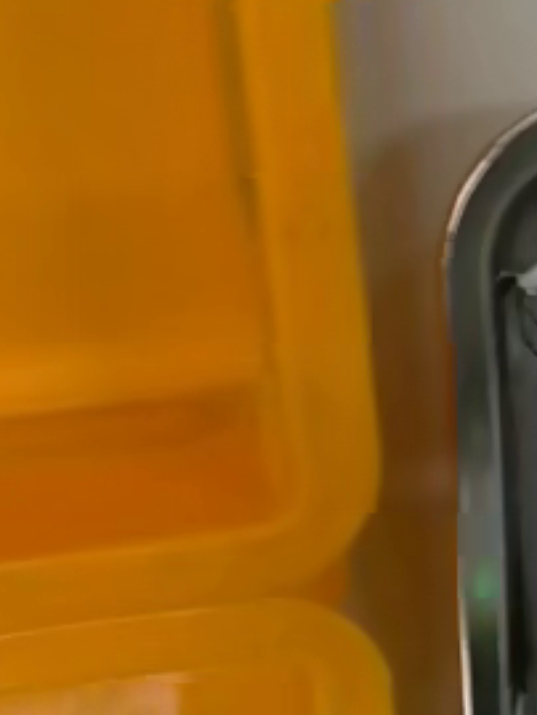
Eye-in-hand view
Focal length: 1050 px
Please determine how far apart point (142,346) and the tray at (493,503) are. [millimetres]

Close to 95 mm.

How far is point (519,54) from point (30,280), in millimetres?

That's roughly 130 mm.

How far from the camera would you say point (30,280) is, in millimetres?

Somewhere near 260 mm.

Let me check the distance from point (259,511) to point (458,27). [millimetres]

My estimate is 122 mm.

So how far away from us is the tray at (493,503) in this picture, in millimetres?

I'd say 252 mm.

Point (458,27) — depth, in millimetres?

Roughly 242 mm.

Along the viewing direction, how far away is point (519,54), in millimetres?

Roughly 244 mm from the viewpoint.

Between point (134,237) and point (485,299), how far is it, in millimetres?

About 86 mm, straight-line.

